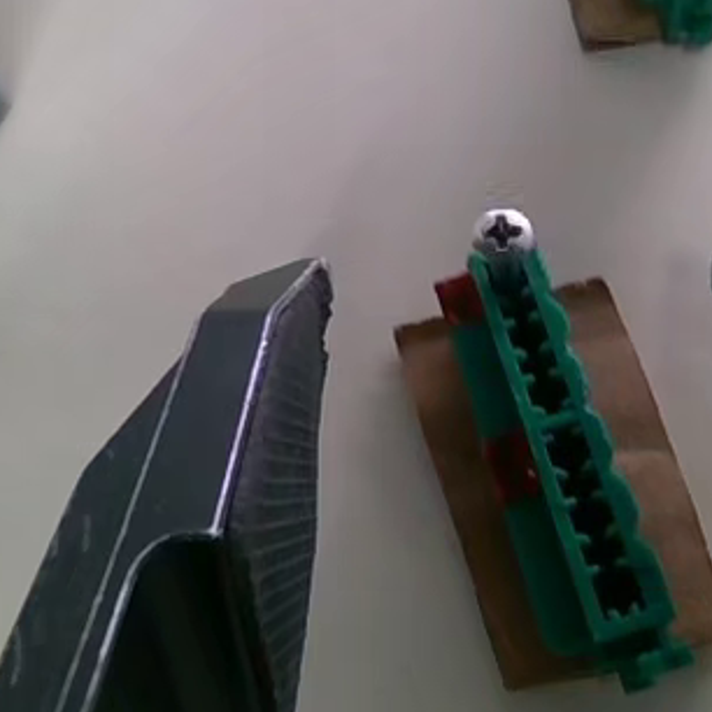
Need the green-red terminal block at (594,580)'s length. 0.045 meters.
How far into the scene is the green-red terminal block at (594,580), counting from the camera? 0.086 meters.
